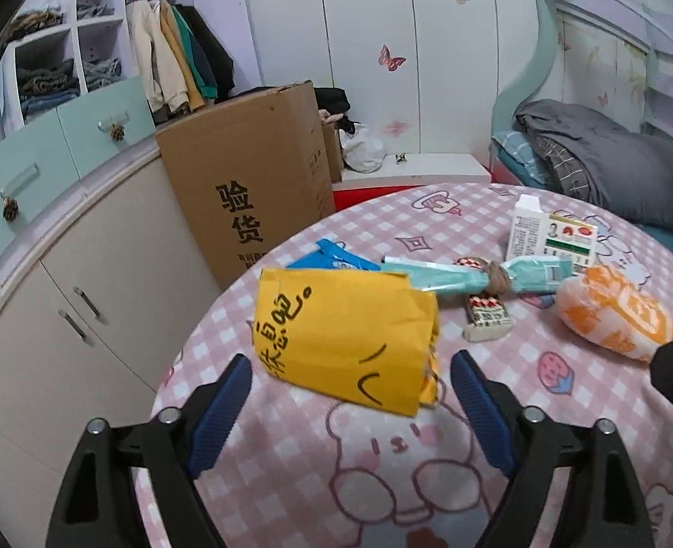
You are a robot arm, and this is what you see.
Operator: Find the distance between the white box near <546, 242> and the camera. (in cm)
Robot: 17.7 centimetres
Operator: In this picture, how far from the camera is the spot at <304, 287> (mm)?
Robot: 138 millimetres
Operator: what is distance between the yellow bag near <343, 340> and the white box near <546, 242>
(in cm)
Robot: 17.7 centimetres
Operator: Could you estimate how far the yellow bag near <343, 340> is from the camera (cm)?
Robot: 12.4 centimetres
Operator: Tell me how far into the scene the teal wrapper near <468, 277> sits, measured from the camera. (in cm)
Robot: 16.3 centimetres
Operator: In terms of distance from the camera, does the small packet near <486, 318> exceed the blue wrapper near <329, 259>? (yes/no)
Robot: no
